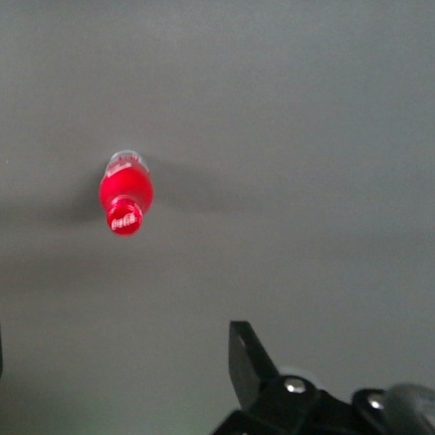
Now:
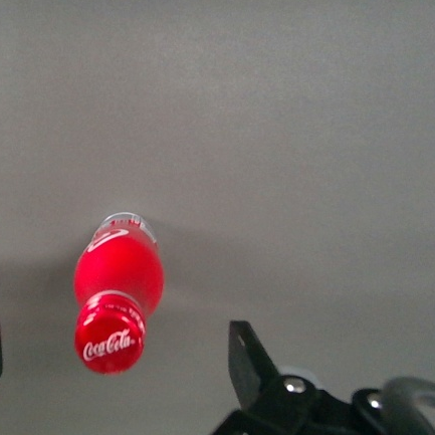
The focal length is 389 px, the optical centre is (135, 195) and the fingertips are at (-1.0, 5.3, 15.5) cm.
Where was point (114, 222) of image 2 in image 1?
[120, 158]
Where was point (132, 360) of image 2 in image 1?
[135, 228]
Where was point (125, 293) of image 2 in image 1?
[131, 197]
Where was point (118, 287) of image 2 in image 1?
[127, 195]
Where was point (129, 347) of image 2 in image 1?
[134, 222]
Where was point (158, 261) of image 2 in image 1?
[150, 183]
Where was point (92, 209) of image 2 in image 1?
[104, 149]
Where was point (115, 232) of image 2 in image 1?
[122, 164]
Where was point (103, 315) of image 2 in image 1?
[120, 207]
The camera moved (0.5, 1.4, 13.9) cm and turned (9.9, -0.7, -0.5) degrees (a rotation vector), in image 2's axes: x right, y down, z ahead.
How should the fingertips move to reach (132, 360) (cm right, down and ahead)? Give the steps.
Match in image 1: (135, 228)
Lens distortion: small
Corrected for the turn = (135, 228) rotated by (-9.9, 0.7, 0.5) degrees = (139, 297)
Parallax in y = 297 − 360 = -63 px
Pixels from centre = 297 − 195 = 102 px
Depth = (focal length × move down − pixels from centre × move ahead) / parallax = (389 × 1.4 − 102 × 13.9) / (-63) = (544.6 − 1417.8) / (-63) = -873.2 / (-63) = 13.9 cm
Right of the camera = (x − centre x) × depth / focal length = (132 − 135) × 13.9 / 389 = -0.1 cm
Down from the camera = (y − centre y) × depth / focal length = (360 − 195) × 13.9 / 389 = 5.9 cm
Offset = (right, down, depth) − fingertips = (-0.1, 5.9, 13.9) − (-1.0, 5.3, 15.5) = (0.9, 0.6, -1.6) cm
Would the fingertips close on that exact spot? yes
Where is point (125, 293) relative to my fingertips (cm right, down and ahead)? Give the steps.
Match in image 1: (131, 197)
Lens distortion: small
Corrected for the turn = (131, 197) rotated by (-9.9, 0.7, 0.5) degrees = (135, 265)
Parallax in y = 265 − 293 = -28 px
Pixels from centre = 265 − 195 = 70 px
Depth = (focal length × move down − pixels from centre × move ahead) / parallax = (389 × 1.4 − 70 × 13.9) / (-28) = (544.6 − 973) / (-28) = -428.4 / (-28) = 15.3 cm
Right of the camera = (x − centre x) × depth / focal length = (125 − 135) × 15.3 / 389 = -0.4 cm
Down from the camera = (y − centre y) × depth / focal length = (293 − 195) × 15.3 / 389 = 3.9 cm
Offset = (right, down, depth) − fingertips = (-0.4, 3.9, 15.3) − (-1.0, 5.3, 15.5) = (0.6, -1.4, -0.2) cm
Would the fingertips close on that exact spot? maybe
